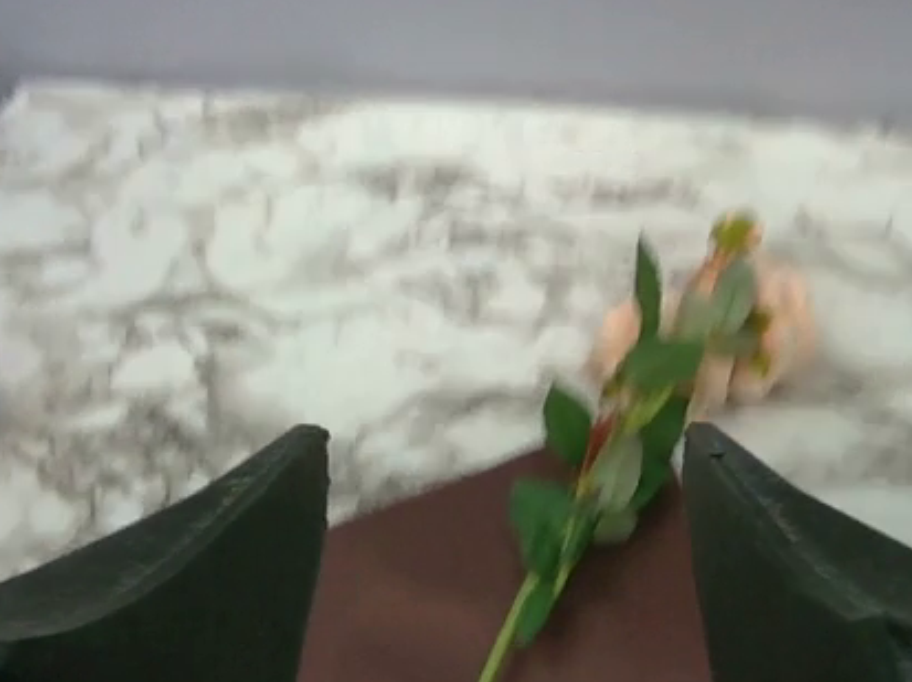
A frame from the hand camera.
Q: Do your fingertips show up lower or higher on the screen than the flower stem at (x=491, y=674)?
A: higher
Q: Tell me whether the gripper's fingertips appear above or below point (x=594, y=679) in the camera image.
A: above
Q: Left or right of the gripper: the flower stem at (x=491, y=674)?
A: left
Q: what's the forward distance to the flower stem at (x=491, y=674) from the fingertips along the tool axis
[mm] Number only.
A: 55
